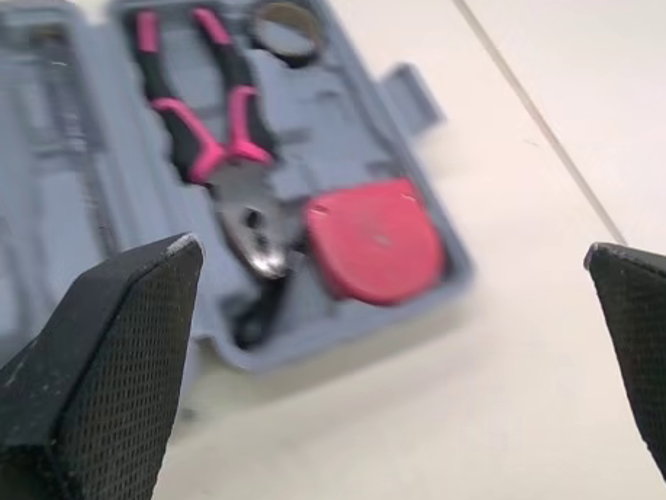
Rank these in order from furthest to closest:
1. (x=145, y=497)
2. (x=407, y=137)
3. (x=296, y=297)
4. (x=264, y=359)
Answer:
1. (x=407, y=137)
2. (x=296, y=297)
3. (x=264, y=359)
4. (x=145, y=497)

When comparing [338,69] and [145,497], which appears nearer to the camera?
[145,497]

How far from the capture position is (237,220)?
239mm

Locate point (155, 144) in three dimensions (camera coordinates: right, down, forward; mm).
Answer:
(-76, -45, 243)

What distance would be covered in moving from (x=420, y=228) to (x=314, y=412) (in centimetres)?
9.1

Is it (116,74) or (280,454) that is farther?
(116,74)

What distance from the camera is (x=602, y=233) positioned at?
0.318 metres

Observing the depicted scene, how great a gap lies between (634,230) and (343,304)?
199 millimetres

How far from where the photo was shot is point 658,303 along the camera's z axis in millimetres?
80

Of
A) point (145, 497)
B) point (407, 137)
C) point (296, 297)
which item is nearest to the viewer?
point (145, 497)

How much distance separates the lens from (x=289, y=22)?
313mm

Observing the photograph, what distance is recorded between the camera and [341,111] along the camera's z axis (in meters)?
0.295

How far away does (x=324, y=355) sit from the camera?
0.794ft

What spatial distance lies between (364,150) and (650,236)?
0.182 meters

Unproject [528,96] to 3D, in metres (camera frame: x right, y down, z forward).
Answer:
(0.126, -0.098, 0.355)

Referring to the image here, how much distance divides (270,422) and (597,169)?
249 mm

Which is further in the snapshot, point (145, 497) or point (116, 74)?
point (116, 74)

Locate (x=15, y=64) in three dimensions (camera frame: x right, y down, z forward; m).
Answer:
(-0.145, -0.084, 0.257)

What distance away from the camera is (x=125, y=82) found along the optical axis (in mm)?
252

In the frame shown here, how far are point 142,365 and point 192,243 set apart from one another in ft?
0.093

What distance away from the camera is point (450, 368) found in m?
0.254

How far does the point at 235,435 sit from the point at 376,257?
0.292 feet

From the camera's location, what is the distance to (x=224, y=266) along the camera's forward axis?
0.228 m
